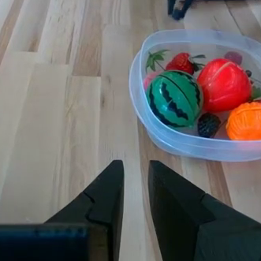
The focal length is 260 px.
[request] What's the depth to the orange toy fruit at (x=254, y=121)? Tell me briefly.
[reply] About 24.0cm.
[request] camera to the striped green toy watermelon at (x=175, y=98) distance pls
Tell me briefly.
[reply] About 23.4cm.
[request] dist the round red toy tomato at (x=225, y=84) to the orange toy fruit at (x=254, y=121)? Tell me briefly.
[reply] Approximately 4.5cm.
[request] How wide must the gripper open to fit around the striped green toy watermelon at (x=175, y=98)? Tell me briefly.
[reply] Just about 5.1cm.
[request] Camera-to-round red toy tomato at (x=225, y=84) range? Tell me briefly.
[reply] 25.4cm, roughly.
